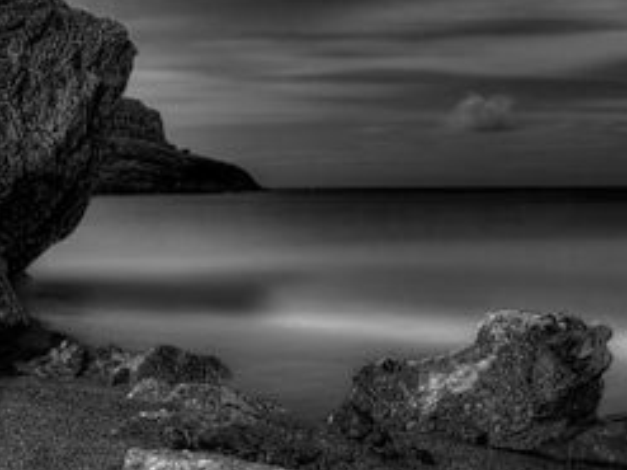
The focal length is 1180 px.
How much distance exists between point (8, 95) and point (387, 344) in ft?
18.3

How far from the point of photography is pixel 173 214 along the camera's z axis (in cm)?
5574

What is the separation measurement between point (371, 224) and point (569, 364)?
42.8 metres

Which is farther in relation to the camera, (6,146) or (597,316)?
(597,316)

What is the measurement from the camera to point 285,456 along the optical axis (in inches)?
291

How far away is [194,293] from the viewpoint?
2022 cm

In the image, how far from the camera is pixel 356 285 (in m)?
22.1

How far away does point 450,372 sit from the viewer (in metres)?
8.94

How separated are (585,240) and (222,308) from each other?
2467 centimetres

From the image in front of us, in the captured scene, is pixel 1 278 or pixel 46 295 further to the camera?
pixel 46 295

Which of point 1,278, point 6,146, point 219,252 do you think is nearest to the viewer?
point 1,278

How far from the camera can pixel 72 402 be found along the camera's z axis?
8.58 m

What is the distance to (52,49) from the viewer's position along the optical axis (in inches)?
608

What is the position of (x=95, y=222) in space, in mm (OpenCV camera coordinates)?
(-7990, -439, 44562)

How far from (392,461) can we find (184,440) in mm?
1444

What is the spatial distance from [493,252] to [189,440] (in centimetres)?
2779

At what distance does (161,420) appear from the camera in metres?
7.87

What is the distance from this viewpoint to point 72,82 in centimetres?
1558

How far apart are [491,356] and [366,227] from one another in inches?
1579

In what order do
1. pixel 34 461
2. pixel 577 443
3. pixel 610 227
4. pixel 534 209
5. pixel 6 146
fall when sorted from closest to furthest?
pixel 34 461 < pixel 577 443 < pixel 6 146 < pixel 610 227 < pixel 534 209

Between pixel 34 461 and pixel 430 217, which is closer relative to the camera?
pixel 34 461

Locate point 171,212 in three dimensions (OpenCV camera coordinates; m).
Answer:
(-6.93, -1.09, 59.11)

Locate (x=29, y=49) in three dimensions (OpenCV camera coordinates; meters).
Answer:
(-3.52, -2.30, 15.26)
